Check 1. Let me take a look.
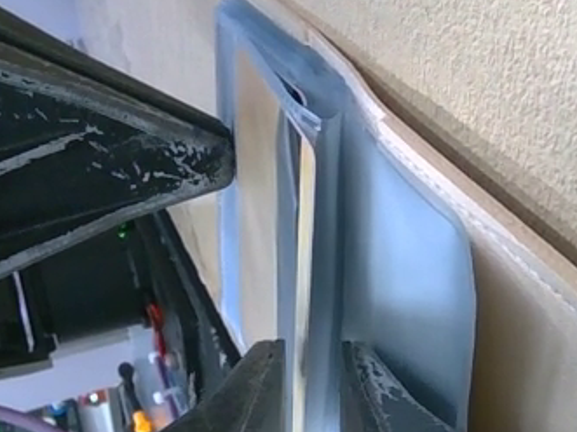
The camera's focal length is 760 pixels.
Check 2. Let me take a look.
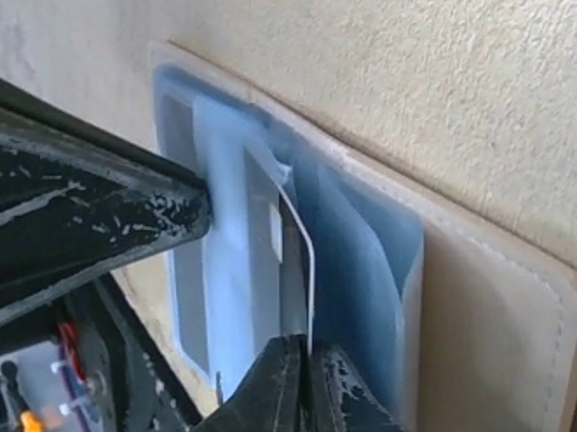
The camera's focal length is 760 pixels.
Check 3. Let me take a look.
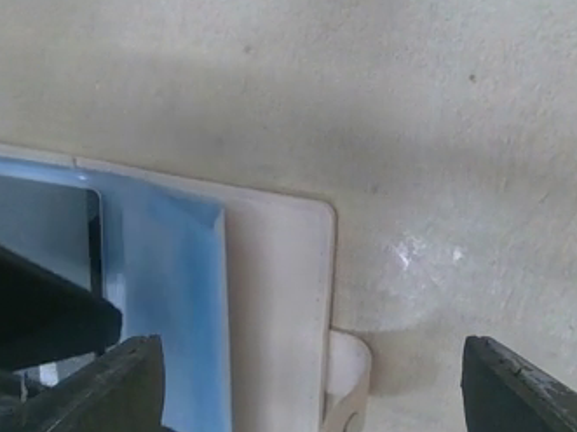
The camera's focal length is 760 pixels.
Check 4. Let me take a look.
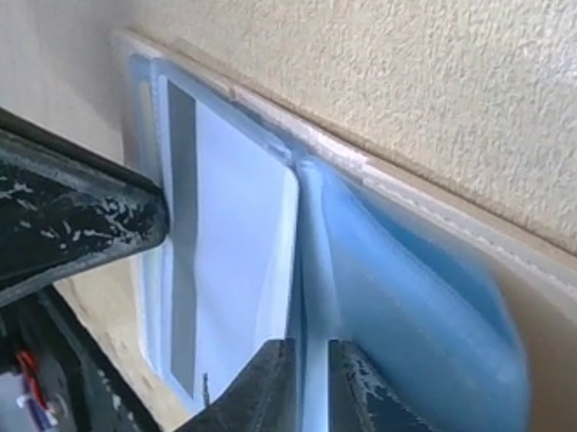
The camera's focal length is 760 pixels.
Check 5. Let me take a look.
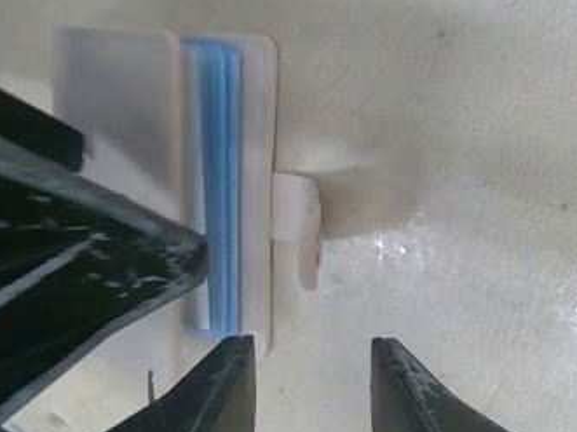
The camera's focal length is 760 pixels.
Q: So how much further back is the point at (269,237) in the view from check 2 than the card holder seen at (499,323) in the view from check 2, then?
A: 5.7 cm
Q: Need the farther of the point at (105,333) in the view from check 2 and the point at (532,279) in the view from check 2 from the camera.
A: the point at (105,333) in the view from check 2
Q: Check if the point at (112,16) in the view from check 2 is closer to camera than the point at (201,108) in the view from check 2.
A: no
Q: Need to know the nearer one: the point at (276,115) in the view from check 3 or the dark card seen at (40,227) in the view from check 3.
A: the point at (276,115) in the view from check 3
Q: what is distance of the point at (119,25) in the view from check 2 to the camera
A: 25.7 cm
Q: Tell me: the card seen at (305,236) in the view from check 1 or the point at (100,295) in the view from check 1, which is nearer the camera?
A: the card seen at (305,236) in the view from check 1
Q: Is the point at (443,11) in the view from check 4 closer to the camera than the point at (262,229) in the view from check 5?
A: yes
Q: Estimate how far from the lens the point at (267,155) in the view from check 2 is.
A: 17.3 cm
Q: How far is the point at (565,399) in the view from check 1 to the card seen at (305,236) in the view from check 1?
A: 6.8 cm
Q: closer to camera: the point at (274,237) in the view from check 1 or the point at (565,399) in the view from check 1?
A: the point at (565,399) in the view from check 1
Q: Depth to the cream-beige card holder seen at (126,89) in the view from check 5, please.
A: 21.4 cm
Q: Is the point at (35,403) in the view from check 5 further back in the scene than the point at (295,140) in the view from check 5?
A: yes
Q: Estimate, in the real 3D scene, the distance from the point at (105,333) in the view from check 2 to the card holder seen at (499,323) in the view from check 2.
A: 27.5 cm
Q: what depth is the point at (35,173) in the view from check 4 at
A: 17.1 cm
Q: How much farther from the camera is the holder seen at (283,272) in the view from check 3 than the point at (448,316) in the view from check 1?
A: 12.1 cm
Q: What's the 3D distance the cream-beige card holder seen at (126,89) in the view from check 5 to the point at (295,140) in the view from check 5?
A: 5.1 cm
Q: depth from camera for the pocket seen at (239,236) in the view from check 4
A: 16.1 cm
